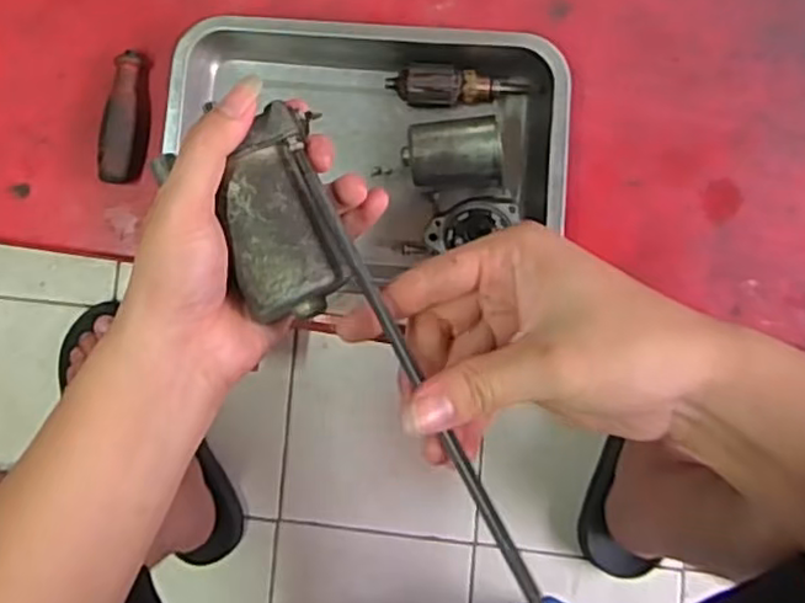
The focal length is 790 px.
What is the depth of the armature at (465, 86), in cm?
64.6
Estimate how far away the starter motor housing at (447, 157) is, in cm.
62.6
